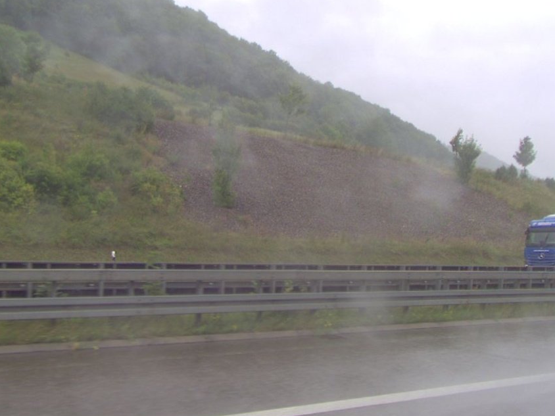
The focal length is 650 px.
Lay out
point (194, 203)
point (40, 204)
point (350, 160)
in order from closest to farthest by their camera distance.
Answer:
1. point (40, 204)
2. point (194, 203)
3. point (350, 160)

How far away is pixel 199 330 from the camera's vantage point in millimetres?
11035

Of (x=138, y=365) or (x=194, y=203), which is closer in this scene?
(x=138, y=365)

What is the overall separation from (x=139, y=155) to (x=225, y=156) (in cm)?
676

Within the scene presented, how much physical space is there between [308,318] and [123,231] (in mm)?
24119

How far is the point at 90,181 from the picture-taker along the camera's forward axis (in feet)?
124

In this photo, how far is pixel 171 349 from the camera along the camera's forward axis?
10807mm

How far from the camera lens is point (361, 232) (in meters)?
47.0

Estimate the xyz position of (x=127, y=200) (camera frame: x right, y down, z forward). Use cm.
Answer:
(-889, -45, 3748)

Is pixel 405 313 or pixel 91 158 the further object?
pixel 91 158

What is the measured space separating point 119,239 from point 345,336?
2357 centimetres

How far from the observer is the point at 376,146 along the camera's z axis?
77371mm

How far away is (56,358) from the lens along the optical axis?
31.4 ft

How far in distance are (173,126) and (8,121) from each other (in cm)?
1635

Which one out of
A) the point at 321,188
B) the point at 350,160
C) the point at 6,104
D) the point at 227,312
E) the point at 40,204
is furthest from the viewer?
the point at 350,160

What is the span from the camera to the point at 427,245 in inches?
1975

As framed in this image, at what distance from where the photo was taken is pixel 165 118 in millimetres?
59377

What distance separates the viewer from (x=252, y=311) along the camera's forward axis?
467 inches

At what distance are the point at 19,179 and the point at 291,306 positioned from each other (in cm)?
2611

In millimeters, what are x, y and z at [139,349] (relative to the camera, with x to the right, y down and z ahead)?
(-2295, 2267, 10476)

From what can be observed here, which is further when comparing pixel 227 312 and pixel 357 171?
pixel 357 171

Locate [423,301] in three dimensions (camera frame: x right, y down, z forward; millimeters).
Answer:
(3348, 2113, 15355)

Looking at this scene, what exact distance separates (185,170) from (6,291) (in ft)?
125
